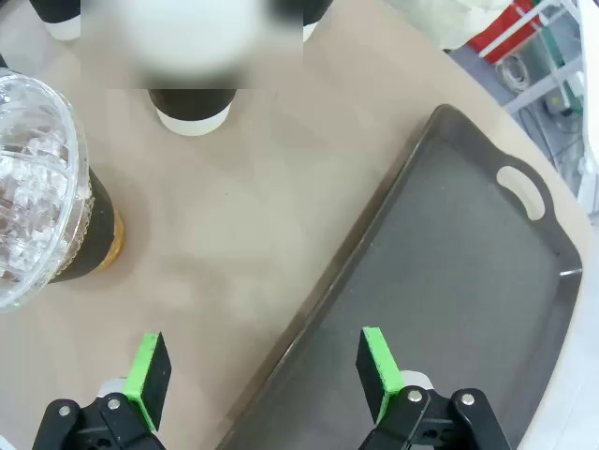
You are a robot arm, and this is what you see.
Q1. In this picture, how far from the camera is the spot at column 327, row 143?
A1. 28.2 cm or so.

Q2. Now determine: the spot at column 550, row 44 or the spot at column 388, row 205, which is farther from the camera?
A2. It would be the spot at column 550, row 44.

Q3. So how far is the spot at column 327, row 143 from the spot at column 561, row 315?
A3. Roughly 34.1 cm in a straight line.

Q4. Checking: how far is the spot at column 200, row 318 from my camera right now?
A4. Approximately 23.3 cm.

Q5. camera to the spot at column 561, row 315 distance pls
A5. About 31.3 cm.

